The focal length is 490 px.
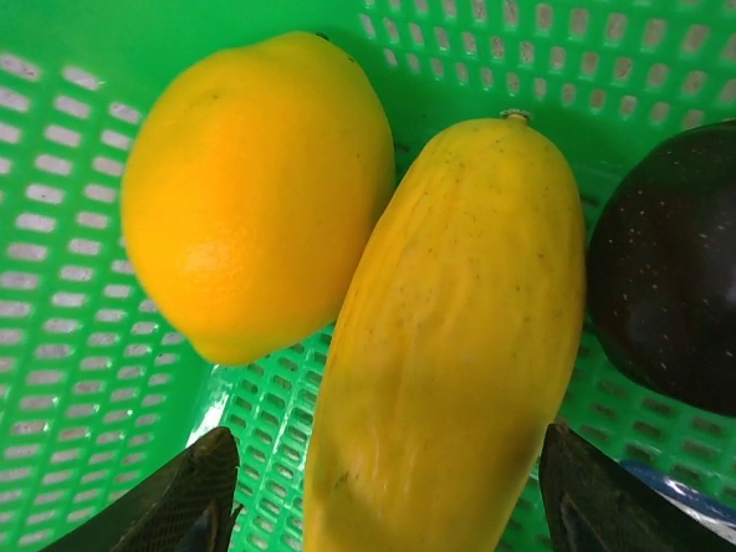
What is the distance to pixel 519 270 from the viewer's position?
3.71 inches

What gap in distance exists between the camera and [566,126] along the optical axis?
12.6 centimetres

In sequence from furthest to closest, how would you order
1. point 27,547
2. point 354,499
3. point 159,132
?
point 27,547 > point 159,132 > point 354,499

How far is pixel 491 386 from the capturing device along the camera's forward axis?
9.1cm

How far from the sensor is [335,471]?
9.5cm

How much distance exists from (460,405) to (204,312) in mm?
62

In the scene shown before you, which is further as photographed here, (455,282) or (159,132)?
(159,132)

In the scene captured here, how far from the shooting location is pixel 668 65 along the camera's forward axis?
9.7 cm

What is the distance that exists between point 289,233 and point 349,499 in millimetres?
56

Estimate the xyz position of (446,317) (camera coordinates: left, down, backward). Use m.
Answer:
(-0.015, 0.008, -0.092)

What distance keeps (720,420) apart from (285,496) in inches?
5.10

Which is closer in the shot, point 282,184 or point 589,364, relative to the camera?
point 282,184

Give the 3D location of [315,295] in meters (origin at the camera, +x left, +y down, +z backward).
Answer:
(0.013, 0.005, -0.116)

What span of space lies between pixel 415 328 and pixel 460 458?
0.025m

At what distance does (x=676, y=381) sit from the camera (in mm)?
88

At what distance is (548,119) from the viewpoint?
0.127m

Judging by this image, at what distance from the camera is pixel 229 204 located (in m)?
0.106

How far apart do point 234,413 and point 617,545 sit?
0.443ft

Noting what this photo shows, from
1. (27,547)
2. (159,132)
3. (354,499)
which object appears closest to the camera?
(354,499)

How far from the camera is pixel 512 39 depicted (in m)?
0.108

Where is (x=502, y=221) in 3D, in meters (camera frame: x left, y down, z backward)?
(-0.027, -0.011, -0.097)
